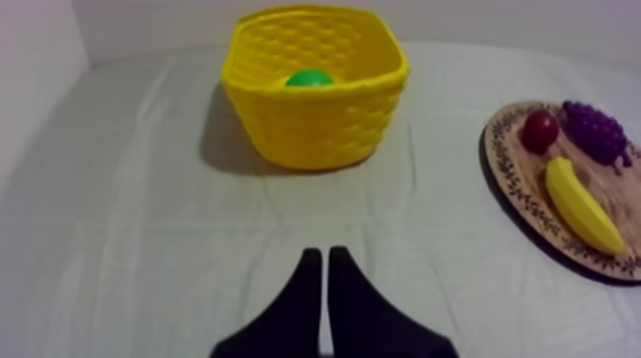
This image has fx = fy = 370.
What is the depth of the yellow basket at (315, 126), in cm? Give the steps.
True size: about 17.1 cm
Opposite edges: (225, 87), (403, 87)
Size in the image = 403 - 225 = 178 px
Depth = focal length * true size / size in the image = 370 * 17.1 / 178 = 35.5 cm
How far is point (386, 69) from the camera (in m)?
0.410
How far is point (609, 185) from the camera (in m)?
0.390
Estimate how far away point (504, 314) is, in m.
0.279
